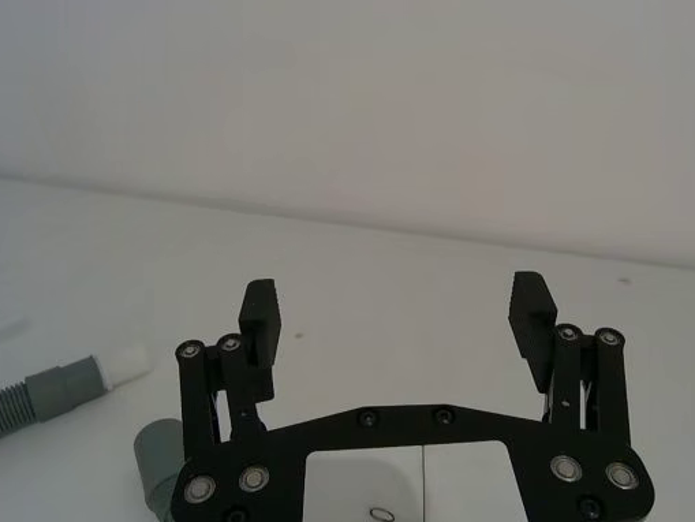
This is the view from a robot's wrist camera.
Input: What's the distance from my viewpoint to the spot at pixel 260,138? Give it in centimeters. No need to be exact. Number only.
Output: 54
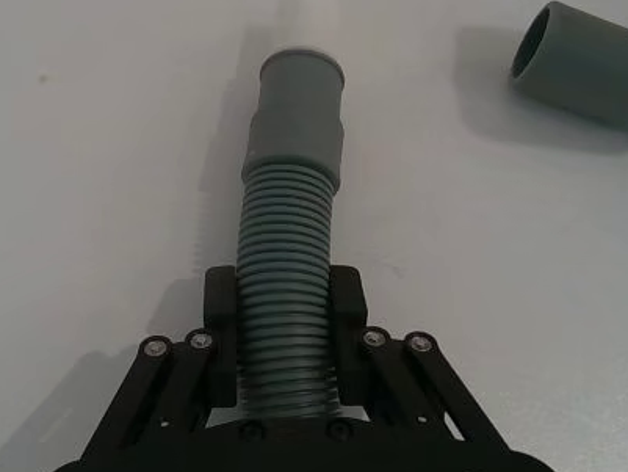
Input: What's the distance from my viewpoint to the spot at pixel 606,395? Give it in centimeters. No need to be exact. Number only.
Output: 19
